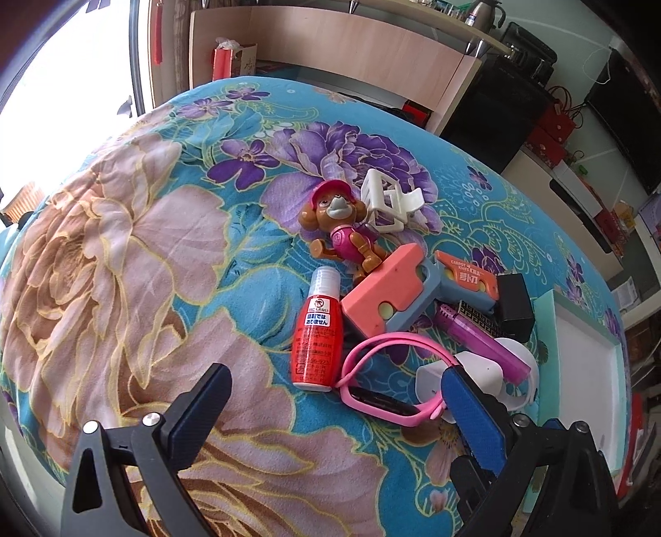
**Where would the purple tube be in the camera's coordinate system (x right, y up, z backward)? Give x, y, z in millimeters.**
[81, -22, -160]

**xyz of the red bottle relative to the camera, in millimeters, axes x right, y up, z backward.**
[-9, -23, -135]

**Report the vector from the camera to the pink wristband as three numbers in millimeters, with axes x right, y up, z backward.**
[50, -61, -114]

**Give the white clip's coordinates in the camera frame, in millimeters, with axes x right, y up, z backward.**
[54, 71, -197]

